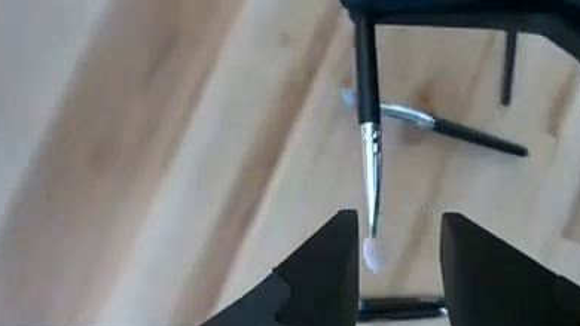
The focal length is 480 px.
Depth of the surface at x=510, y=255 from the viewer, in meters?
It's 0.078 m away.
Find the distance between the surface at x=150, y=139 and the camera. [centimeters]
19.9 cm.
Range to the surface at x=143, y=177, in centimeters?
It's roughly 20.1 cm from the lens.
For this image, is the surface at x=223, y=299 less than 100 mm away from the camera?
no
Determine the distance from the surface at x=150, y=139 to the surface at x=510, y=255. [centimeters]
That's roughly 15.4 cm.
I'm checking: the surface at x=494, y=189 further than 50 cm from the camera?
no
